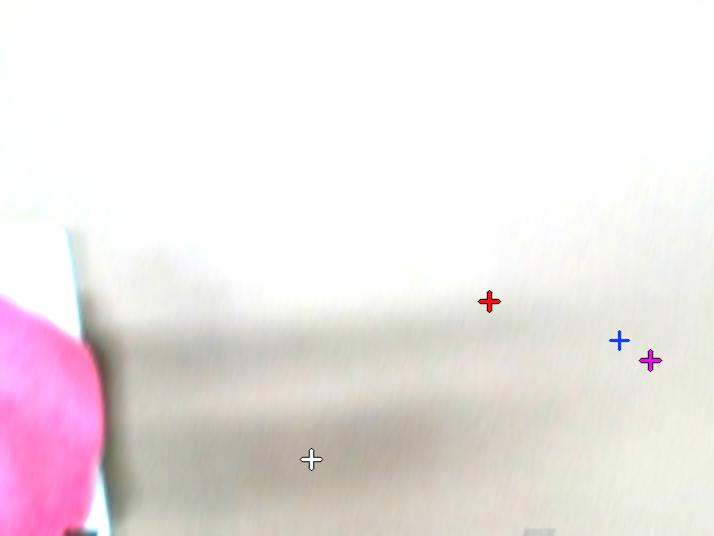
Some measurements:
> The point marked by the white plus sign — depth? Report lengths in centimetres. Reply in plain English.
The image puts the point marked by the white plus sign at a depth of 52.8 centimetres.
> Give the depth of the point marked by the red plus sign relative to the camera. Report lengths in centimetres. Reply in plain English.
The range from the camera to the point marked by the red plus sign is 51.9 centimetres.
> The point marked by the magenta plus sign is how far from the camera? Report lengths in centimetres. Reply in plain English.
Along the camera's viewing axis, the point marked by the magenta plus sign is 52.7 centimetres out.
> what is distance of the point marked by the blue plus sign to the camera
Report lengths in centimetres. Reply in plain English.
The range from the camera to the point marked by the blue plus sign is 52.5 centimetres.
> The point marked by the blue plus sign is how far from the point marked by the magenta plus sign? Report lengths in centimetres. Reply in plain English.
The distance of the point marked by the magenta plus sign from the point marked by the blue plus sign is about 2.9 centimetres.
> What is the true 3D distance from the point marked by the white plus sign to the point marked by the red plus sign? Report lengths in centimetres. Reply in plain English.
A straight line from the point marked by the white plus sign to the point marked by the red plus sign would be 17.6 centimetres long.
